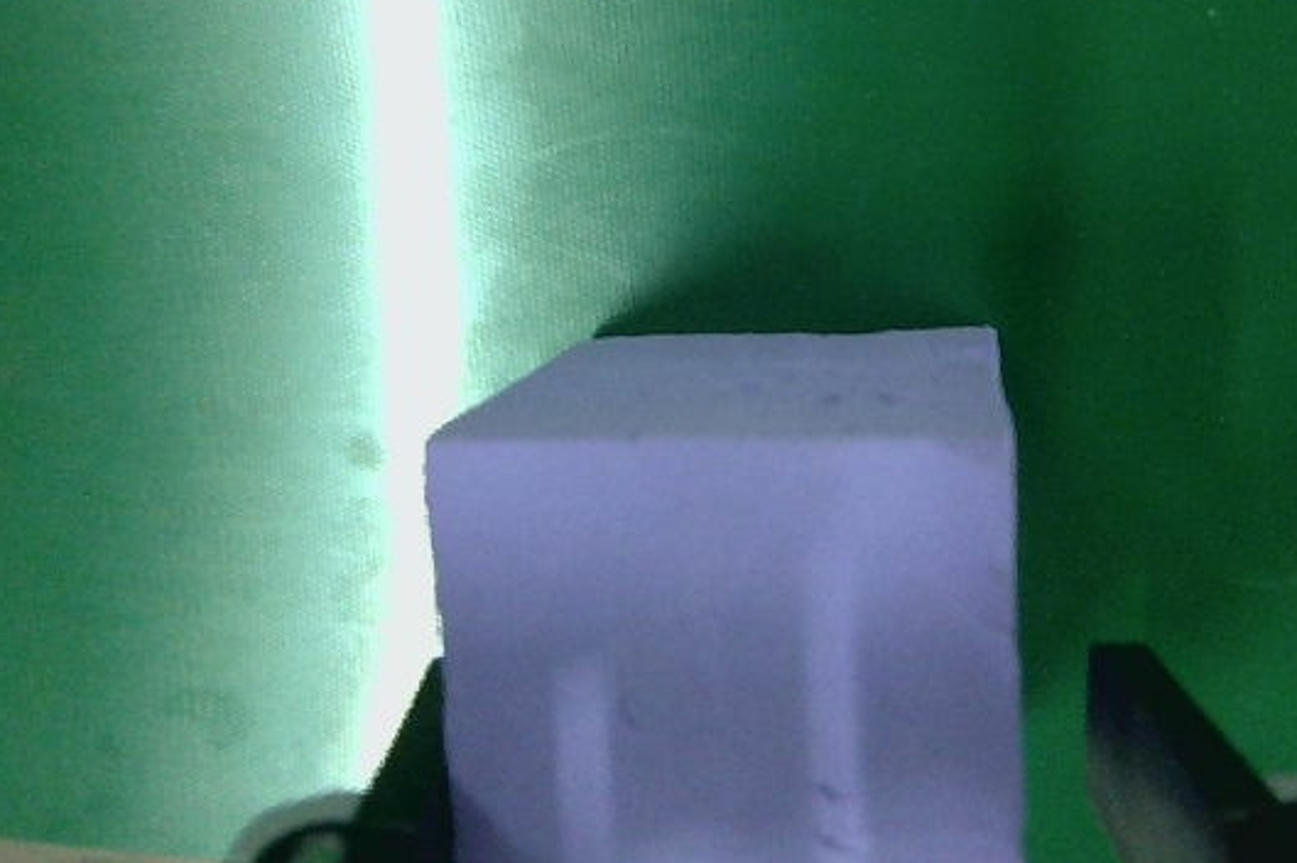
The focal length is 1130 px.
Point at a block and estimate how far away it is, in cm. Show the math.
Location: (734, 599)
Edge pixels: (440, 610), (1016, 597)
Size in pixels = sqrt((1016 - 440)**2 + (610 - 597)**2) = 576 px
True size ~ 5.9 cm
Depth = focal length * true size / size in pixels = 1130 * 5.9 / 576 = 11.6 cm
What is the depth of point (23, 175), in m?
0.181
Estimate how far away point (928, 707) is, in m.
0.112
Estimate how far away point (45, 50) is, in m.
0.177
